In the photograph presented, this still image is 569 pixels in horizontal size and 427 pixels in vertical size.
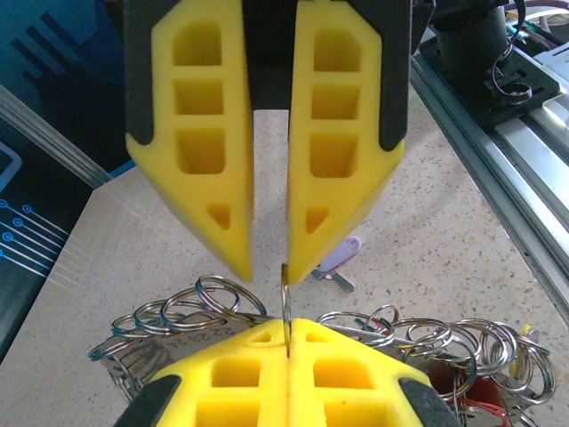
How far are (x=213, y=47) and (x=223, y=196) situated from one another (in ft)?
0.115

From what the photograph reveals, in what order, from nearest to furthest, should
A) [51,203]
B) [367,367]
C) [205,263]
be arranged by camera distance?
[367,367] < [205,263] < [51,203]

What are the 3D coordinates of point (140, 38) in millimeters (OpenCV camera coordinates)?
(-31, -38, 74)

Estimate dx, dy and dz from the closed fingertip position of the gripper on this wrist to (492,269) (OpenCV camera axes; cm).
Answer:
(14.9, 0.6, 15.5)

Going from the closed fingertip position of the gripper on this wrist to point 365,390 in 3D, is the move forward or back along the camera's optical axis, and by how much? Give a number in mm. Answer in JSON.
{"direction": "back", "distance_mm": 34}

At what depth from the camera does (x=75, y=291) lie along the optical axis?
556 millimetres

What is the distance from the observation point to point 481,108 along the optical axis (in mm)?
337

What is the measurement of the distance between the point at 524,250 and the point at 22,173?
2.802ft

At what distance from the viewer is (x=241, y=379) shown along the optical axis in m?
0.072

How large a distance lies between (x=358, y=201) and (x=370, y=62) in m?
0.031

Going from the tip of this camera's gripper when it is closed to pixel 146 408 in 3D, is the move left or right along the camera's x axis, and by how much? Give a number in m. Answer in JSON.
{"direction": "left", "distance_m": 0.023}

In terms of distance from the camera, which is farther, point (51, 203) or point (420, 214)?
point (51, 203)

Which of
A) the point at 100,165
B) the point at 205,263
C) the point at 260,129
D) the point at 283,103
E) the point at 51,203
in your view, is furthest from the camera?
the point at 100,165

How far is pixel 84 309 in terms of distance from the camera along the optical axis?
20.00 inches

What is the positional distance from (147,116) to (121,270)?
507mm

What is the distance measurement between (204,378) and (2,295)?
718 mm

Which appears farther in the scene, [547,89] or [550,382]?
[547,89]

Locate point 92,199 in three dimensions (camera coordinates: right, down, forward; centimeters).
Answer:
(-43.9, -3.0, 78.5)

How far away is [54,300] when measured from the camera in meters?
0.575

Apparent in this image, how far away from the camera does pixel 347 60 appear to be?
0.268 ft

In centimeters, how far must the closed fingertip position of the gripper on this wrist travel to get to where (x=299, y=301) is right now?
23.2

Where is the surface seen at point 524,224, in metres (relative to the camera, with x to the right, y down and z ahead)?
(0.186, 0.009, 0.265)

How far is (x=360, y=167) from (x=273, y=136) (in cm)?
47.0

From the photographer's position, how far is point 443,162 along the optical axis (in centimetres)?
33.1

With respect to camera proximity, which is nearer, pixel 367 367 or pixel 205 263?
pixel 367 367

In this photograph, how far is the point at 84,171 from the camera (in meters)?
0.827

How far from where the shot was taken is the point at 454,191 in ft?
0.999
